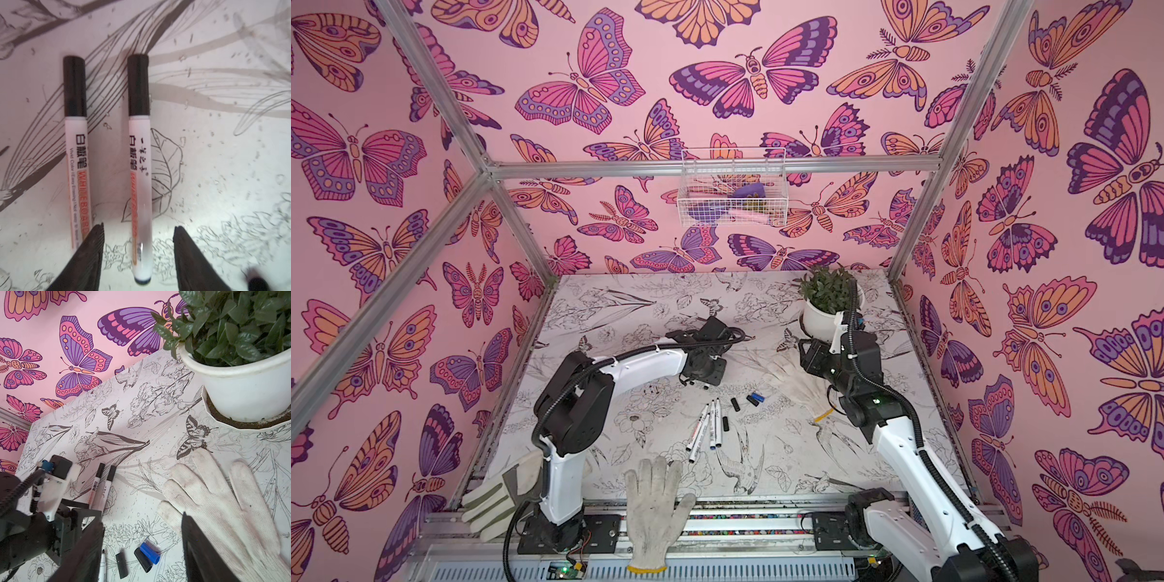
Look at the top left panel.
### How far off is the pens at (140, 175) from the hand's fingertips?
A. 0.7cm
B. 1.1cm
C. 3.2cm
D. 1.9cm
C

